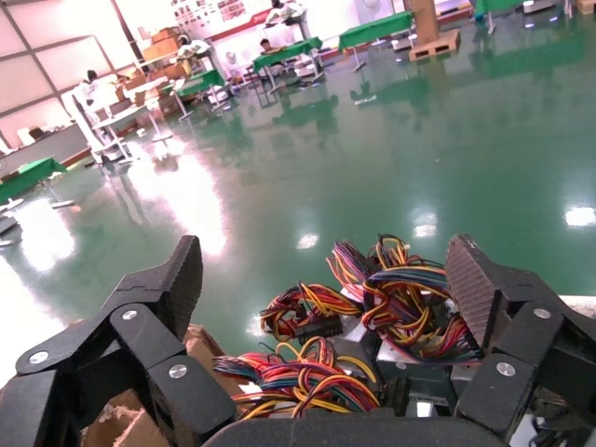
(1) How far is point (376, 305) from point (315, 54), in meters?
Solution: 6.211 meters.
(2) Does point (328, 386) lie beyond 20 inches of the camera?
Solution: No.
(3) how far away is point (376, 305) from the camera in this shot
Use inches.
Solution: 14.4 inches.
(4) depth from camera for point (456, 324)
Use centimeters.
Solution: 35.9 centimeters.
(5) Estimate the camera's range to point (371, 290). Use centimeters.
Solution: 35.5 centimeters.
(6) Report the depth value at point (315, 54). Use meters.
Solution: 6.016 meters.
